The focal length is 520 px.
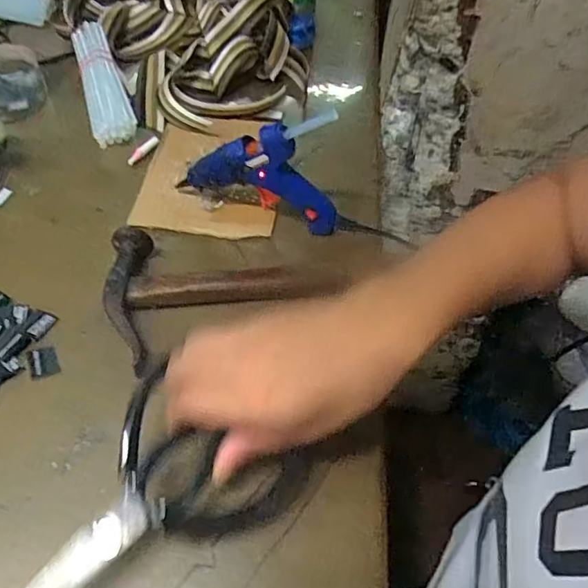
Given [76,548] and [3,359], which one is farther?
[3,359]

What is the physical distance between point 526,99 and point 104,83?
0.412 meters

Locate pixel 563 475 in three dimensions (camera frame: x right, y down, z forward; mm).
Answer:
(113, 76, 228)

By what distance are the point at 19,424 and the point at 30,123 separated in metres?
0.346

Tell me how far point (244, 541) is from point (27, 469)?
142 mm

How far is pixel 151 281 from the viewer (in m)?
0.397

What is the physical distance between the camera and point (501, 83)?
0.453 metres

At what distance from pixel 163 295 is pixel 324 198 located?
6.26 inches

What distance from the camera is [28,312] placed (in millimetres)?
389

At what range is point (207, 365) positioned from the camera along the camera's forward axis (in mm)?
272

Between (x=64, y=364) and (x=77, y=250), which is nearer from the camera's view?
(x=64, y=364)

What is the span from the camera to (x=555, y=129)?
0.479 m

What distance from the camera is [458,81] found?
45.7cm

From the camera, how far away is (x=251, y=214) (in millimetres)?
471

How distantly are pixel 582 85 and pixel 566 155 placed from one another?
75mm

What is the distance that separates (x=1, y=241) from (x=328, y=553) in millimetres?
359

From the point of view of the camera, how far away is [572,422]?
24.1 centimetres

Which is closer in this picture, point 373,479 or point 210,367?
point 210,367

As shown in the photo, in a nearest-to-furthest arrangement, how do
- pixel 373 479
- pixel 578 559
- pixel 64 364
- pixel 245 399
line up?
pixel 578 559 → pixel 245 399 → pixel 373 479 → pixel 64 364

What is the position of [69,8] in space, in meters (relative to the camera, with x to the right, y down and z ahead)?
(-0.269, -0.342, 0.609)

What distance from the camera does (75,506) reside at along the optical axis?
31.2 cm

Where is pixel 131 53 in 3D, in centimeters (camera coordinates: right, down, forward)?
(-20.3, -30.0, 63.8)

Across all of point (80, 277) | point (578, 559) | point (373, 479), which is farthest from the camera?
point (80, 277)
